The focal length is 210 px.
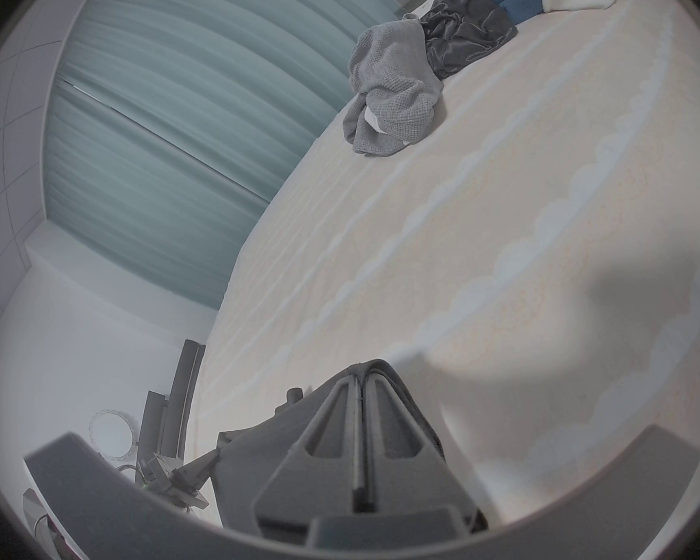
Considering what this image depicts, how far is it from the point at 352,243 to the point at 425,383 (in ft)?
0.481

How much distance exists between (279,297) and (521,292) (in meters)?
0.298

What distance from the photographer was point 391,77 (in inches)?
6.35

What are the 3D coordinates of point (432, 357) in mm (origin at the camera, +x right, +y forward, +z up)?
(42, 101, -40)

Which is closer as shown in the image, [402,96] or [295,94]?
[402,96]

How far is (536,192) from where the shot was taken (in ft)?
0.271

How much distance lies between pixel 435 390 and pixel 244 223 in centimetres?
175.7

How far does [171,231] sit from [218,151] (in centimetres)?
87.4

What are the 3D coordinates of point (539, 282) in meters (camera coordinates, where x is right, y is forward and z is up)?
(0.082, 0.072, -0.002)

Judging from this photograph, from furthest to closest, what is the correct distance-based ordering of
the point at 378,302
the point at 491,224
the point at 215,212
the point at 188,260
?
the point at 188,260 → the point at 215,212 → the point at 378,302 → the point at 491,224

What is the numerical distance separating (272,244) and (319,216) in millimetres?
259

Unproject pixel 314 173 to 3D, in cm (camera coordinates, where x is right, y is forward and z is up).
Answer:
(-9.7, 52.9, 28.6)

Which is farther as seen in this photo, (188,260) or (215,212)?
(188,260)

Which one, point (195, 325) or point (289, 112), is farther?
point (195, 325)

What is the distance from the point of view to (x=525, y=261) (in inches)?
3.15

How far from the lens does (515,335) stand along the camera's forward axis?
7.4cm

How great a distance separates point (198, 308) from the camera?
2150mm

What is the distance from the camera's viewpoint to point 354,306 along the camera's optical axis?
0.544ft

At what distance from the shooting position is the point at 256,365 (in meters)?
0.283

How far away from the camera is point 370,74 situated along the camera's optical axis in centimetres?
18.2

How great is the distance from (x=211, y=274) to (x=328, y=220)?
2.076 meters

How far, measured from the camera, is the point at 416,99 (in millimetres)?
164

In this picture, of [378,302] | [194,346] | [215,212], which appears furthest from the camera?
[194,346]
